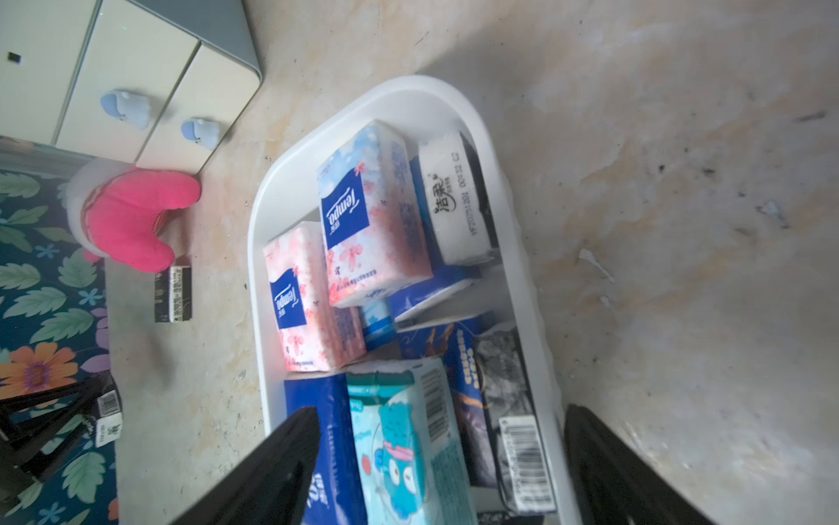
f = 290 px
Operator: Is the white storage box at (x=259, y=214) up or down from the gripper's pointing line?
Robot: In the gripper's own frame, the vertical direction toward the white storage box at (x=259, y=214) is up.
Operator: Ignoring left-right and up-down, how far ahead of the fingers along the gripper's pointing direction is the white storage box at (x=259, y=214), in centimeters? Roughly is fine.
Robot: Along the tool axis, the white storage box at (x=259, y=214) sits beyond the tool tip by 11 centimeters.
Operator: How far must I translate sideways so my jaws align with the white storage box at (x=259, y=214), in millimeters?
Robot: The horizontal offset in the image from the tool tip to the white storage box at (x=259, y=214) is 107 millimeters to the left.
